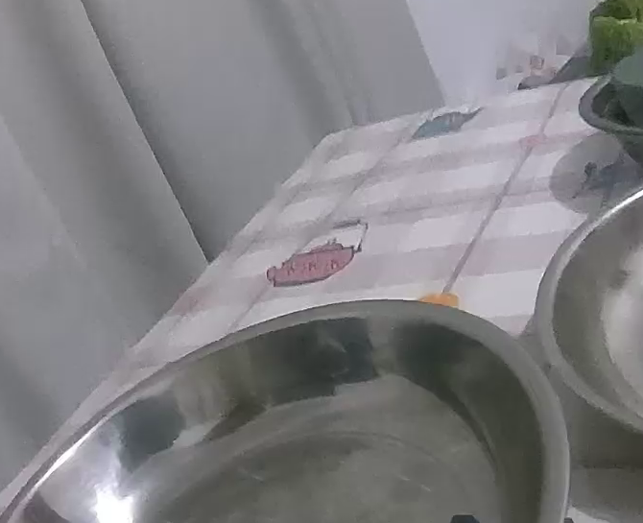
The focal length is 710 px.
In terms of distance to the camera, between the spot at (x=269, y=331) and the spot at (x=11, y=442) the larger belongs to the spot at (x=11, y=442).
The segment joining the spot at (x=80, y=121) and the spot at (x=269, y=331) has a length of 127.1cm.
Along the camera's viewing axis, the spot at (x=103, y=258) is 143.9cm out.
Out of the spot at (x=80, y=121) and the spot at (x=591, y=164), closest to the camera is the spot at (x=591, y=164).
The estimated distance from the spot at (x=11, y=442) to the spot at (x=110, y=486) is 119.2cm.
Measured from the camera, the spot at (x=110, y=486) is 22.4cm away.
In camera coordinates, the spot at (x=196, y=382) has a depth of 23.3cm.
